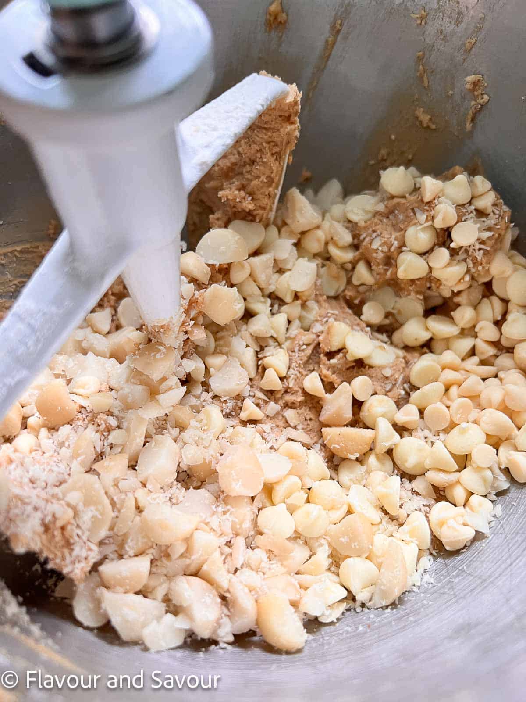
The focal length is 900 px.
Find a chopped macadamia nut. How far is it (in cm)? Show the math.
Pixel: (280, 622)
Edges: (264, 595), (296, 650)
Span in pixels = sqrt((296 - 264)^2 + (650 - 595)^2) = 64 px
True span: about 1.7 cm
Distance from the camera = focal length * true span / span in pixels = 900 * 1.7 / 64 = 23.9 cm
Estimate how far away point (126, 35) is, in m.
0.182
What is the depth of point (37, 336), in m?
0.213
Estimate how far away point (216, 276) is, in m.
0.296
